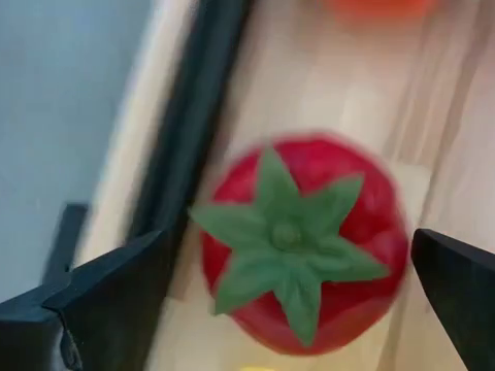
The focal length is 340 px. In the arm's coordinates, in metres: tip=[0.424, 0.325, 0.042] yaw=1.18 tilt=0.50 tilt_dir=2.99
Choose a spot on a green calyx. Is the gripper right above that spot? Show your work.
Green calyx: at (292, 253)
Going straight down, the gripper lands at: (290, 247)
Gap right in the picture ≈ 0.002 m
Gap up in the picture ≈ 0.000 m
Picture right, in the arm's axes = (cos(yaw), sin(yaw)) = (cos(1.18), sin(1.18)) = (0.381, 0.925)
Picture up, in the arm's axes = (-sin(yaw), cos(yaw)) = (-0.925, 0.381)
Move = gap right × picture right + gap up × picture up = 0.002 × (0.381, 0.925) + 0.000 × (-0.925, 0.381) = (0.001, 0.002) m
New position = tip + move = (0.424, 0.325) + (0.001, 0.002) = (0.425, 0.327) m
Length of the move = √(0.001² + 0.002²) = 0.002 m
Lined up (within 0.02 m)? 0.002 < 0.02, so yes
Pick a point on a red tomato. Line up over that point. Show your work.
Red tomato: at (320, 160)
Going straight down, the gripper lands at: (290, 247)
Gap right in the picture ≈ 0.009 m
Gap up in the picture ≈ 0.024 m
Picture right, in the arm's axes = (cos(yaw), sin(yaw)) = (cos(1.18), sin(1.18)) = (0.381, 0.925)
Picture up, in the arm's axes = (-sin(yaw), cos(yaw)) = (-0.925, 0.381)
Move = gap right × picture right + gap up × picture up = 0.009 × (0.381, 0.925) + 0.024 × (-0.925, 0.381) = (-0.019, 0.017) m
New position = tip + move = (0.424, 0.325) + (-0.019, 0.017) = (0.405, 0.342) m
Length of the move = √((-0.019)² + 0.017²) = 0.025 m
Lined up to begin with (within 0.02 m)? 0.025 ≥ 0.02, so no
